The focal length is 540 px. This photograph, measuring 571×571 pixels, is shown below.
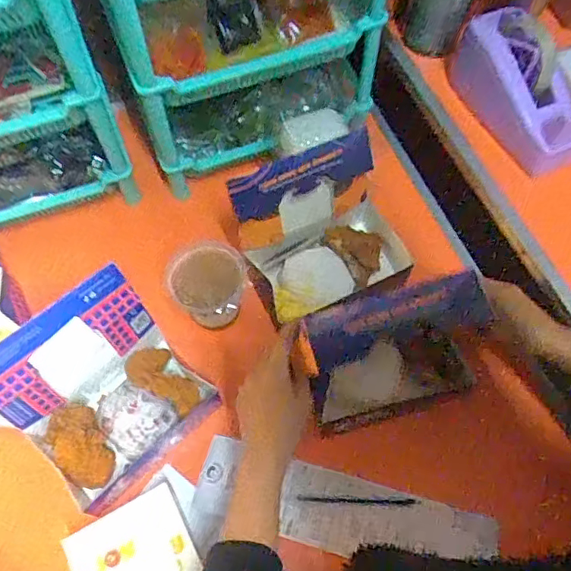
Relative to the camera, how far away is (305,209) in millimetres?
681

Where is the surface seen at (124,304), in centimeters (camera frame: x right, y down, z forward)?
(-16.4, 2.0, 55.1)

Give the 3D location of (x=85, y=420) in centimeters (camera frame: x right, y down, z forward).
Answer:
(-21.1, 14.2, 56.9)

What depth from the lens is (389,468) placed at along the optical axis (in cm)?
58.8

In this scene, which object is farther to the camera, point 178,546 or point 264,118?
point 264,118

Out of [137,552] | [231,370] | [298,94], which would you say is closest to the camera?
[137,552]

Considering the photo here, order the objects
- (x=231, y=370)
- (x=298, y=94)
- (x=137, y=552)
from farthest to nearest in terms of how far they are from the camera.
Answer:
(x=298, y=94), (x=231, y=370), (x=137, y=552)

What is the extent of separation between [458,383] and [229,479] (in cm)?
26.5

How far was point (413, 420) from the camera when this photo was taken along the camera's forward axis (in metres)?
0.59

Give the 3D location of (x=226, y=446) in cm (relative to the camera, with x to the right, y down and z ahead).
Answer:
(-6.5, 17.7, 59.3)

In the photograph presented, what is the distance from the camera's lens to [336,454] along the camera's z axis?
595mm

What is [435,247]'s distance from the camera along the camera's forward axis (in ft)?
2.32

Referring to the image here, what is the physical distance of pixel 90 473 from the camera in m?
0.55

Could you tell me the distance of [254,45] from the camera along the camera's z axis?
730 millimetres

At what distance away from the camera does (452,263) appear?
0.69 m

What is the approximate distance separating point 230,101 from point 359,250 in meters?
0.25

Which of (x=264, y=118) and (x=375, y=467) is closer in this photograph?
(x=375, y=467)

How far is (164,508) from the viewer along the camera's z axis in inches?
20.85

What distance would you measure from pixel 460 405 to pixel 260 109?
1.501ft

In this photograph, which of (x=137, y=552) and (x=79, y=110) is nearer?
(x=137, y=552)

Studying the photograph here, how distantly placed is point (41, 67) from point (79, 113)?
9.3cm

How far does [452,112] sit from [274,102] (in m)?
0.26

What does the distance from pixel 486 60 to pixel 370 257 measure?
1.032 feet
